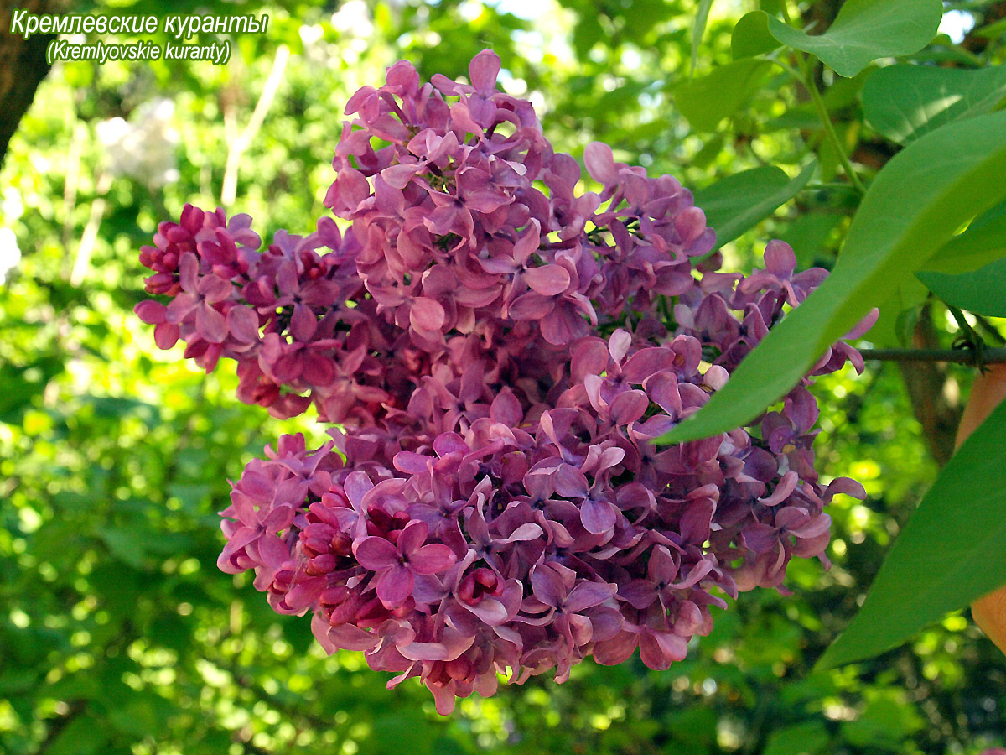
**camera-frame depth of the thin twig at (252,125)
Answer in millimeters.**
1141 mm

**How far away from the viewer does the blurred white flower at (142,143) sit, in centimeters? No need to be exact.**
119 cm

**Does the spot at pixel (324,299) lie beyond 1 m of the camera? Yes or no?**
No

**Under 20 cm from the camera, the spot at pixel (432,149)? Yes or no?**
No

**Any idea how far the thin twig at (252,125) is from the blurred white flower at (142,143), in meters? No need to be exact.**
0.13 m

